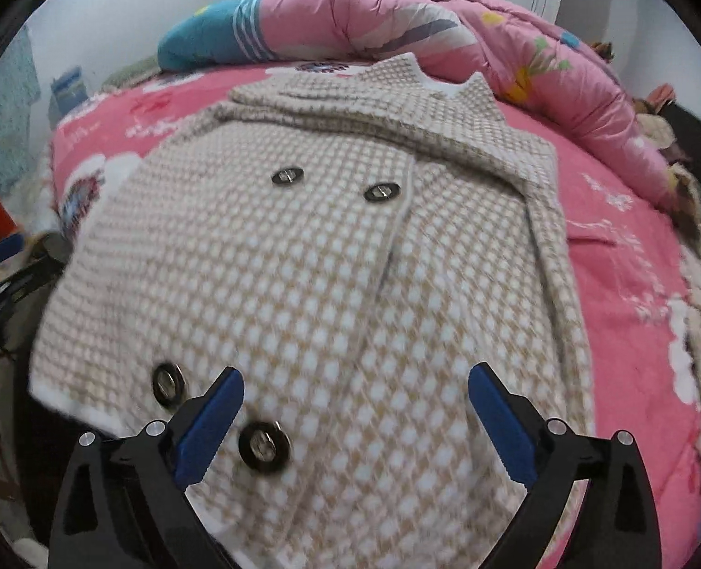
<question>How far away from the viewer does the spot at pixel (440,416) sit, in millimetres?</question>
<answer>I'd estimate 116 mm.</answer>
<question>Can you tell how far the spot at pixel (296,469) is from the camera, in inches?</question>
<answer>I'd say 4 in.</answer>
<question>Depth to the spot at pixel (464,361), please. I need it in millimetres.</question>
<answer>It's 131 mm away.</answer>
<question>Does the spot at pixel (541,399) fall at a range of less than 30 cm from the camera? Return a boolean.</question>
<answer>True</answer>
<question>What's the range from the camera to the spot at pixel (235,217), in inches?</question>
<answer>That's 7 in.</answer>
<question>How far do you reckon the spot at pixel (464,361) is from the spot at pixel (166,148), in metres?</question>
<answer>Straight line: 0.35 m.</answer>
